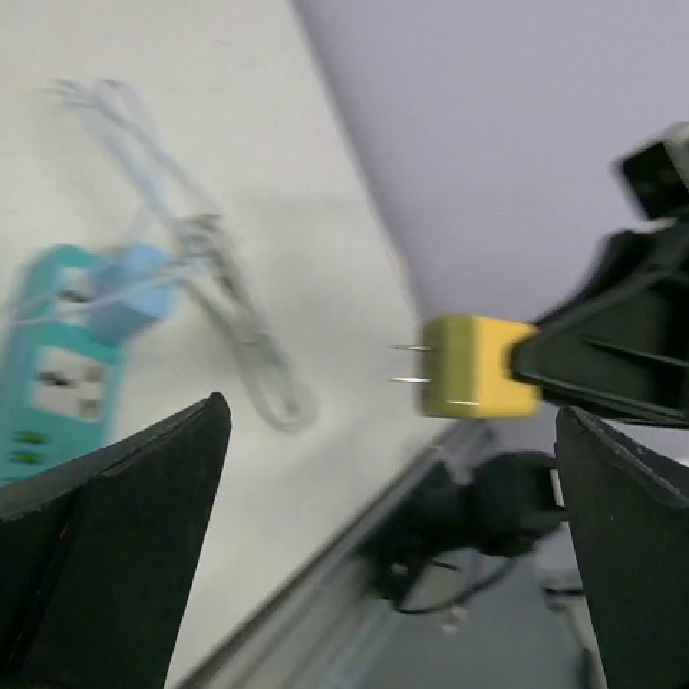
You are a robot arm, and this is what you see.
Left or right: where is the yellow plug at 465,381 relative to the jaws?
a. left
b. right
b
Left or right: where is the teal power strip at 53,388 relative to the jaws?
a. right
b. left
b
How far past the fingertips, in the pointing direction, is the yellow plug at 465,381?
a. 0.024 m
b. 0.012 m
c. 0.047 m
c
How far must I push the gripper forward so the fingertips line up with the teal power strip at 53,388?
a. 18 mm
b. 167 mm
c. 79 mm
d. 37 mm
c
